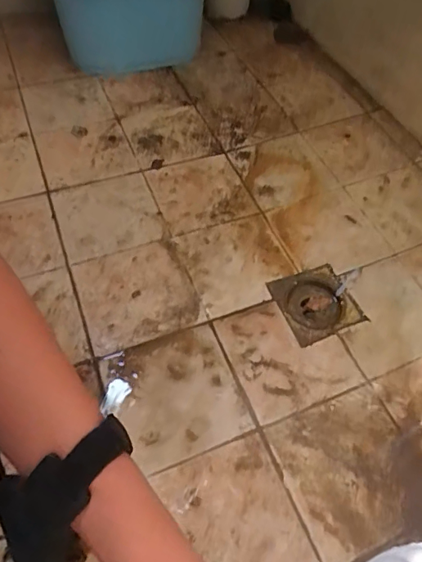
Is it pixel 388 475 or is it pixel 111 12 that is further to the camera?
pixel 111 12

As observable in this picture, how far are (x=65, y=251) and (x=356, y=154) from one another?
20.57 inches

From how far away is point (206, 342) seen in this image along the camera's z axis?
595mm

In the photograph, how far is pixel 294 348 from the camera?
592mm

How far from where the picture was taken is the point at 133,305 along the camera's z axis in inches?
24.07

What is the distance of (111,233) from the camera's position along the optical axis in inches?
26.74

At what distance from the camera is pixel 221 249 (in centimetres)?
67.8

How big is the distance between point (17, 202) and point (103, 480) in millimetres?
539

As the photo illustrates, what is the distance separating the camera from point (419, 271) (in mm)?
656

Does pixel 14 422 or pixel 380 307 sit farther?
pixel 380 307

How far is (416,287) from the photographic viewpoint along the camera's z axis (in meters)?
0.645

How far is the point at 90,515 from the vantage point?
0.877 ft

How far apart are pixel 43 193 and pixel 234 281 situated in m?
0.323

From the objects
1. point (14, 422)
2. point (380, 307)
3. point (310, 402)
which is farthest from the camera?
point (380, 307)

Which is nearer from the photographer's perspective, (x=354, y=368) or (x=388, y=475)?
(x=388, y=475)

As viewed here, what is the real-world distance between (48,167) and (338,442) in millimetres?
583

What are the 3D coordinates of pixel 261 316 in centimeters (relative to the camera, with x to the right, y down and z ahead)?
(6.7, 4.7, 61.7)

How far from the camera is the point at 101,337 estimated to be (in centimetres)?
59.8

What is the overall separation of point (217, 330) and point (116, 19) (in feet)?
1.961

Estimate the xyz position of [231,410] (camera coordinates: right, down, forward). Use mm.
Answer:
(23, 148, 545)

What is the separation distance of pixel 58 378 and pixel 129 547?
0.332ft

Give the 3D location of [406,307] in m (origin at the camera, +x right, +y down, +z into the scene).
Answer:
(0.266, 0.037, 0.628)

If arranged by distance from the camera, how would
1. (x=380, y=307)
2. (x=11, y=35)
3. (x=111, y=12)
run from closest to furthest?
(x=380, y=307) → (x=111, y=12) → (x=11, y=35)
